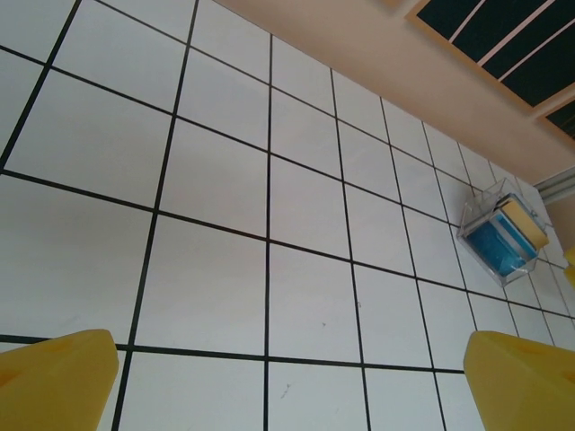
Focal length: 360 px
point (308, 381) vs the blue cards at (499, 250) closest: Point (308, 381)
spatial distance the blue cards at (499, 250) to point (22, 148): 55.3 cm
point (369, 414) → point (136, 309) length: 21.2 cm
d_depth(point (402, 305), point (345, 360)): 7.1 cm
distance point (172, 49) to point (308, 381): 33.5 cm
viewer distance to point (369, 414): 30.1 cm
